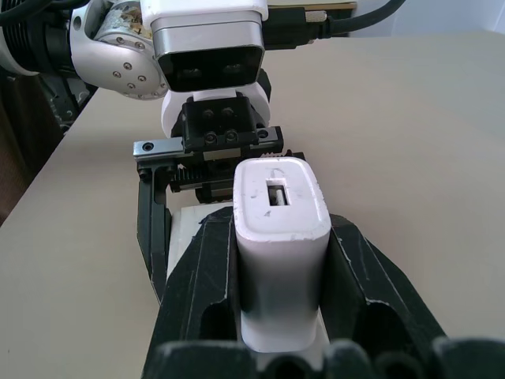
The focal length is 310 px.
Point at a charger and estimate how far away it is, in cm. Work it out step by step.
Location: (277, 237)
Edges: (240, 257), (325, 252)
Size in pixels = √((325 - 240)² + (257 - 252)²) = 85 px
True size ≈ 2.0 cm
Distance = focal length × true size / size in pixels = 310 × 2.0 / 85 = 7.3 cm
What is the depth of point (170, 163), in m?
0.152
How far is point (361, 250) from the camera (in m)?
0.069
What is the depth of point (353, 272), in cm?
6.4
